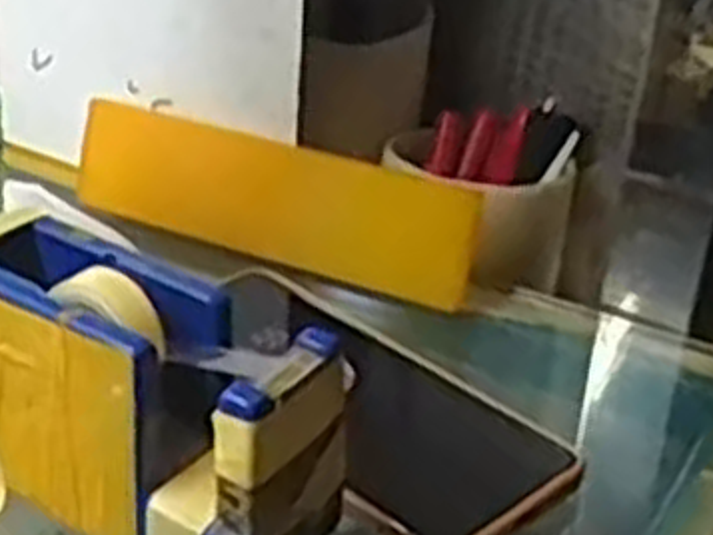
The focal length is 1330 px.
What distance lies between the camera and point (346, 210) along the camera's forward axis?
1.877 feet

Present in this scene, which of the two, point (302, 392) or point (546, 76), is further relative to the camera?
point (546, 76)

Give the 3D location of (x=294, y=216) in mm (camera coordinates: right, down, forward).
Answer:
(-27, -22, 581)

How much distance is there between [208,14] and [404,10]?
123 millimetres

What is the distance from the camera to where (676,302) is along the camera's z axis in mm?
556

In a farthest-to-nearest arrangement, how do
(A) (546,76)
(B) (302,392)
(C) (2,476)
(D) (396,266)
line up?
1. (A) (546,76)
2. (D) (396,266)
3. (C) (2,476)
4. (B) (302,392)

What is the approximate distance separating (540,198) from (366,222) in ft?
0.252

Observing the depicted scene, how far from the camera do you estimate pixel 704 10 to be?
0.499 metres

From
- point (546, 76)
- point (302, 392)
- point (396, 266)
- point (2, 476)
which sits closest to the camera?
point (302, 392)

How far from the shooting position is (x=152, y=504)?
1.278 feet

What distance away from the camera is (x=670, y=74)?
519 mm

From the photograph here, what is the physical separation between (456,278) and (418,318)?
0.110 ft

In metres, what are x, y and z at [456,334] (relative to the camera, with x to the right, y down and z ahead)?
(0.042, 0.029, 0.582)

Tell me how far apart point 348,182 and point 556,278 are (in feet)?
0.408

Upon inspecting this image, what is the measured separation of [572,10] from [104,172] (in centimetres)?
22.4

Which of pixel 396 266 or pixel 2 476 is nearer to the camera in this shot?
pixel 2 476

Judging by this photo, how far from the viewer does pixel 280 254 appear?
0.587 meters

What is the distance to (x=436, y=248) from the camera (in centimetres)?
55.9

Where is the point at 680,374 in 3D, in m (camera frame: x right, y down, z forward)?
(0.124, 0.041, 0.539)

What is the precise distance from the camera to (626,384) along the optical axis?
1.821 feet

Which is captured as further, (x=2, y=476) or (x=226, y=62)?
(x=226, y=62)

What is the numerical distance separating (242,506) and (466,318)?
0.739ft

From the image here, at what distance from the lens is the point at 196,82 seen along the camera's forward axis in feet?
1.940
